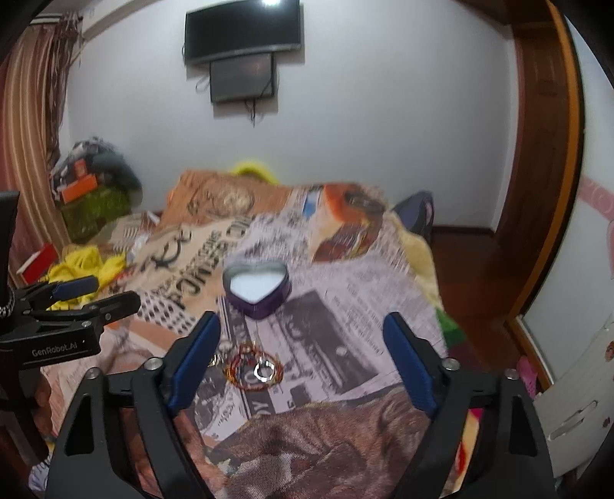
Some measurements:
Input: Is point (x=302, y=266) or is the jewelry located at (x=255, y=368) the farther one from the camera?
Output: Between the jewelry located at (x=255, y=368) and point (x=302, y=266), the one that lies farther from the camera is point (x=302, y=266).
Input: Compute the depth of the smaller dark screen located at (x=242, y=78) in camera coordinates. Use centimeters.
Output: Relative to the camera, the smaller dark screen located at (x=242, y=78) sits at a depth of 107.3 cm.
Input: What distance is point (x=264, y=119) from the camera at? Use centimeters.
Output: The estimated depth of point (x=264, y=119) from the camera is 128.4 cm.
Input: How big is the depth gap between point (x=484, y=136) and point (x=156, y=239)? Use centimeters.
Output: Along the optical axis, point (x=484, y=136) is offset behind point (x=156, y=239) by 61.3 cm.
Input: Please estimate how far the jewelry located at (x=255, y=368) lies from the smaller dark screen located at (x=242, y=78). Use centimeters.
Output: The real-world distance between the jewelry located at (x=255, y=368) and the smaller dark screen located at (x=242, y=78) is approximately 144.3 cm.
